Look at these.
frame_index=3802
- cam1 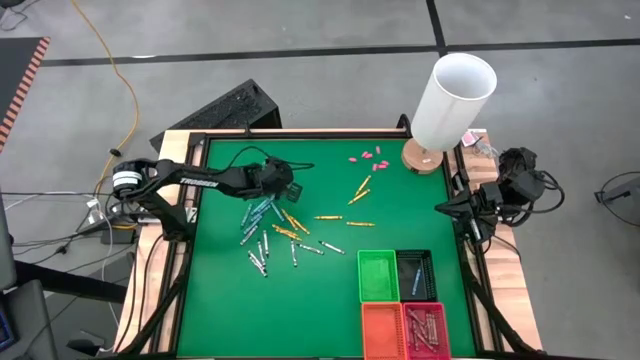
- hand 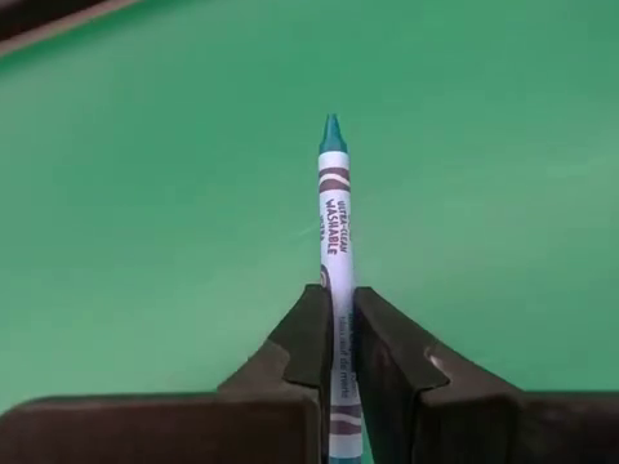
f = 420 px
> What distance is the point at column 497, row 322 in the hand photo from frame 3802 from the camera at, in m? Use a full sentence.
From the lens, the point at column 497, row 322 in the hand photo from frame 3802 is about 0.177 meters away.
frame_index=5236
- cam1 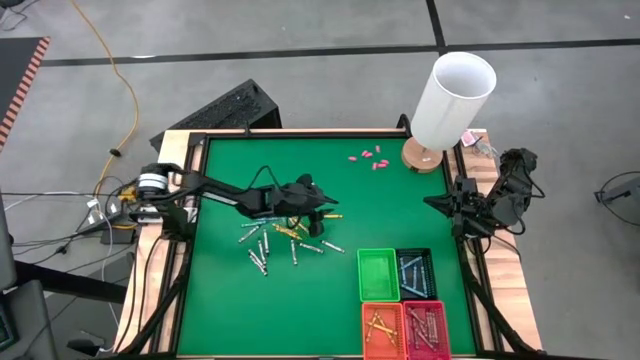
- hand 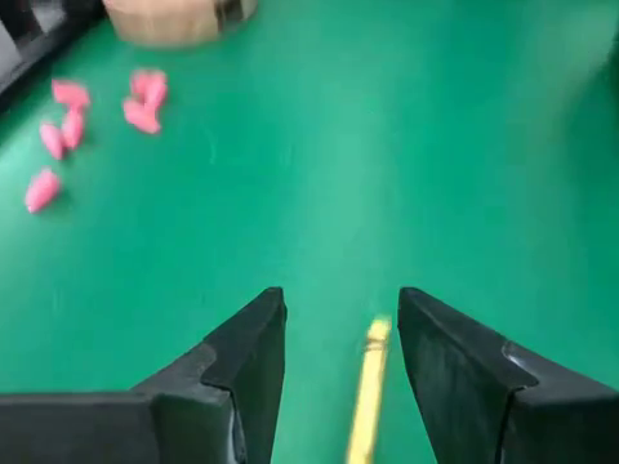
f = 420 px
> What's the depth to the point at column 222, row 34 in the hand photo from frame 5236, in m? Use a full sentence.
The depth of the point at column 222, row 34 in the hand photo from frame 5236 is 0.362 meters.
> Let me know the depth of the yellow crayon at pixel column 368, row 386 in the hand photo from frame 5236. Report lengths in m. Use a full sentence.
The photo places the yellow crayon at pixel column 368, row 386 in the hand photo from frame 5236 at a depth of 0.178 meters.
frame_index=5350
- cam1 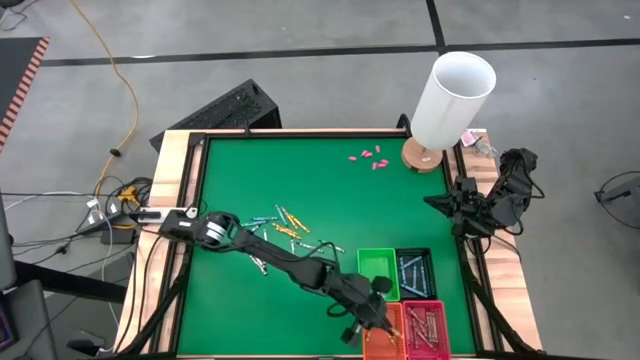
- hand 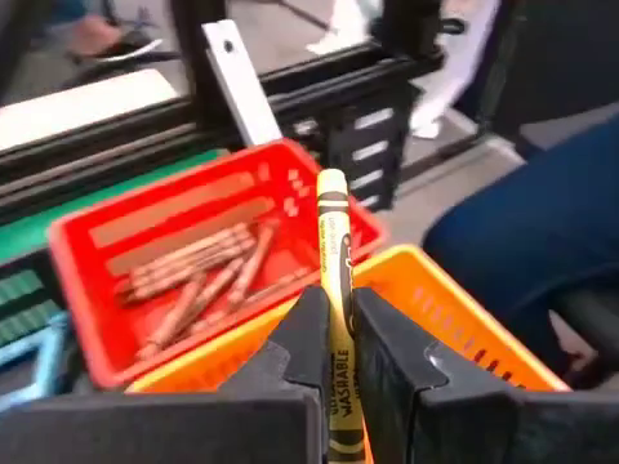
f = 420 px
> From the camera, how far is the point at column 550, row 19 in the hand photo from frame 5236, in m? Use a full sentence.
The point at column 550, row 19 in the hand photo from frame 5236 has a depth from the camera of 0.344 meters.
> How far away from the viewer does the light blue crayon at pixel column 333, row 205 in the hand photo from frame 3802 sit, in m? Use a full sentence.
The depth of the light blue crayon at pixel column 333, row 205 in the hand photo from frame 3802 is 0.111 meters.
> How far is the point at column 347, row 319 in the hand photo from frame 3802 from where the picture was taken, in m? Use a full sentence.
Judging by eye, the point at column 347, row 319 in the hand photo from frame 3802 is 0.094 meters from the camera.
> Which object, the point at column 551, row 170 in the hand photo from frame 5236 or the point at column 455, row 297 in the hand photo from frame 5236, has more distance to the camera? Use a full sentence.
Measured from the camera, the farther of the point at column 551, row 170 in the hand photo from frame 5236 and the point at column 455, row 297 in the hand photo from frame 5236 is the point at column 551, row 170 in the hand photo from frame 5236.
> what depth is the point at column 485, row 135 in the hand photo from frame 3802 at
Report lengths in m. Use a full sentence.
The point at column 485, row 135 in the hand photo from frame 3802 sits 0.206 meters from the camera.
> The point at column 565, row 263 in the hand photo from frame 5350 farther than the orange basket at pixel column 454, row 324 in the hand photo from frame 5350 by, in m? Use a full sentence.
Relative to the orange basket at pixel column 454, row 324 in the hand photo from frame 5350, the point at column 565, row 263 in the hand photo from frame 5350 is further back by 0.204 meters.
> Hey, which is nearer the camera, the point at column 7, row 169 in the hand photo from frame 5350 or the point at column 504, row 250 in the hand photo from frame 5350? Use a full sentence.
Between the point at column 504, row 250 in the hand photo from frame 5350 and the point at column 7, row 169 in the hand photo from frame 5350, the nearer to the camera turns out to be the point at column 7, row 169 in the hand photo from frame 5350.
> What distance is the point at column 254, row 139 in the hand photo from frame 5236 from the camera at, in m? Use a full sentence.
The camera is separated from the point at column 254, row 139 in the hand photo from frame 5236 by 0.279 meters.
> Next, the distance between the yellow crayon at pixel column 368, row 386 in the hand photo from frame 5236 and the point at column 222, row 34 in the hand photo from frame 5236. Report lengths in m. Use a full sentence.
The distance of the yellow crayon at pixel column 368, row 386 in the hand photo from frame 5236 from the point at column 222, row 34 in the hand photo from frame 5236 is about 0.318 meters.
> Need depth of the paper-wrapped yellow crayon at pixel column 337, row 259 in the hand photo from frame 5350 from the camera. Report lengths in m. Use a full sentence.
The paper-wrapped yellow crayon at pixel column 337, row 259 in the hand photo from frame 5350 has a depth from the camera of 0.104 meters.
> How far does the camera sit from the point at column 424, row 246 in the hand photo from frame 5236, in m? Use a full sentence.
The z-distance from the camera to the point at column 424, row 246 in the hand photo from frame 5236 is 0.221 meters.
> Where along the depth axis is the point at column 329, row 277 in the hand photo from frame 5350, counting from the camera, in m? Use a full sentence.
The point at column 329, row 277 in the hand photo from frame 5350 lies at roughly 0.102 meters from the camera.
